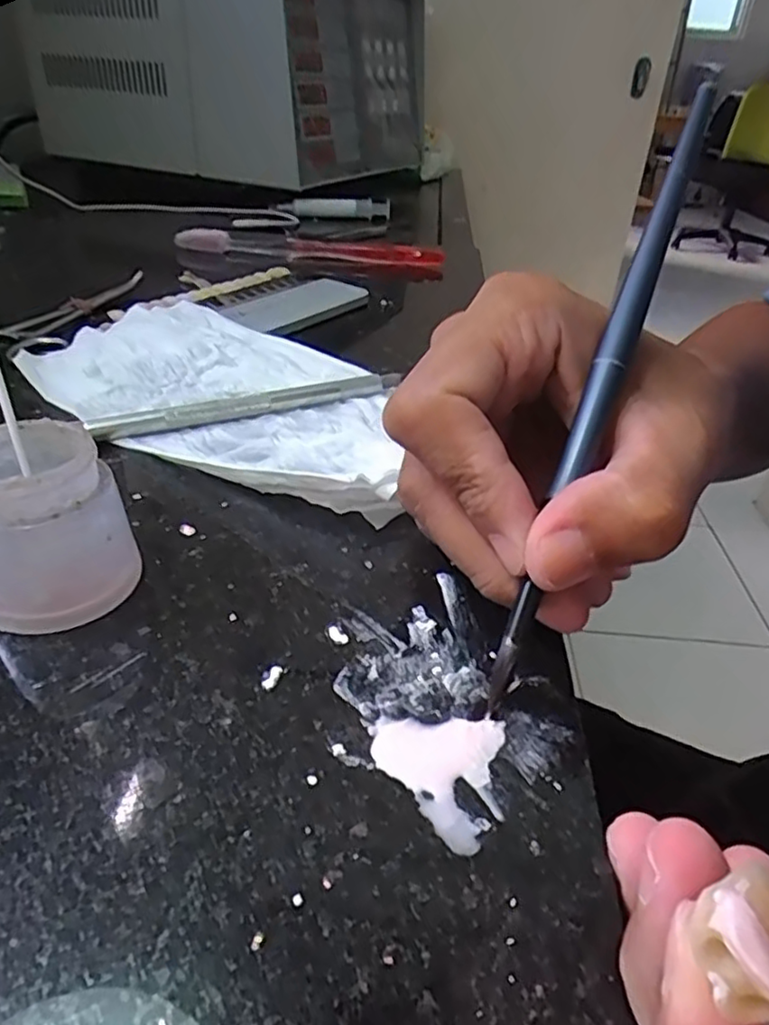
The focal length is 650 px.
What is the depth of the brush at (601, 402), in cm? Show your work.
Edges: (706, 83), (488, 717)
Real size across the line of sight: about 16.4 cm
Size in pixels = sqrt((706 - 488)^2 + (717 - 83)^2) = 670 px
Distance from the camera = focal length * real size / size in pixels = 650 * 16.4 / 670 = 15.9 cm
